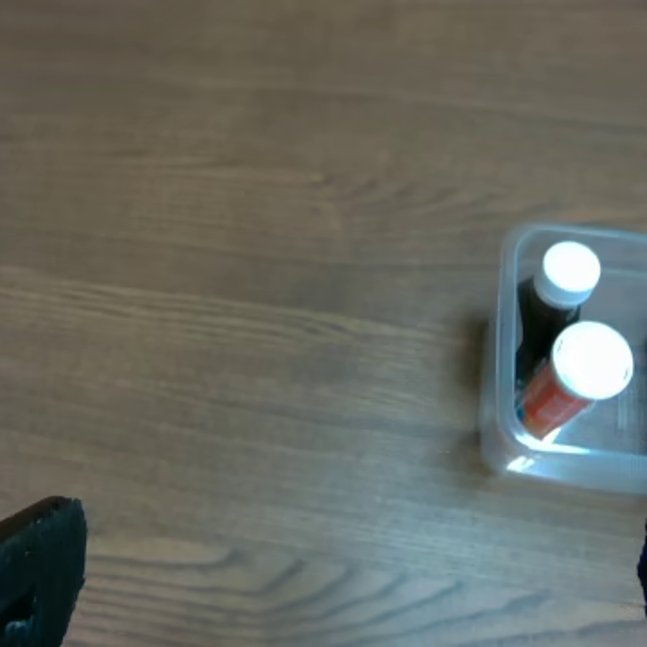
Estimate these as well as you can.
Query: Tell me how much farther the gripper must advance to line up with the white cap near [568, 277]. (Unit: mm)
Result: Looks like 204 mm.
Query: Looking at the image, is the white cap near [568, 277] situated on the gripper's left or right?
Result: I'd say right.
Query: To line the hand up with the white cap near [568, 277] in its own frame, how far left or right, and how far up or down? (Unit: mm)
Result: It's 104 mm to the right and 36 mm down.
